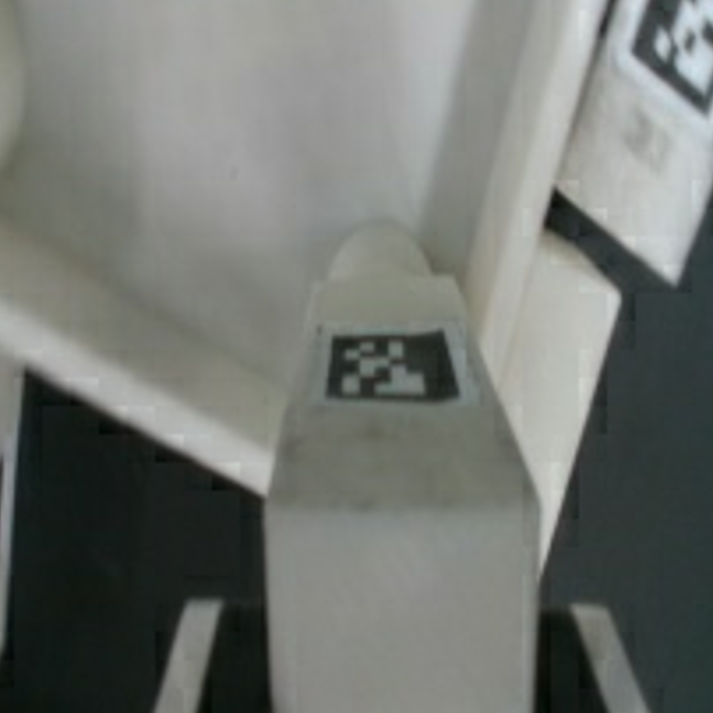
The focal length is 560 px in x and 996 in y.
Q: Out of the spot at (93, 248) and the spot at (524, 139), which is closer in?
A: the spot at (524, 139)
Q: I need to know: is the spot at (577, 33) nearer the camera than the spot at (75, 330) is? Write 1 for yes and 0 for no.
A: 1
Q: What's the camera's distance to the spot at (132, 291)?
A: 151 mm
Q: How far does the spot at (44, 506) lie from the point of view of this shot?
A: 167 mm
Q: Is the spot at (164, 8) more than 100 mm from where the picture was taken? Write 1 for yes and 0 for no.
A: 1
Q: Estimate the distance that separates the spot at (132, 291) and the spot at (524, 139).
A: 103 mm
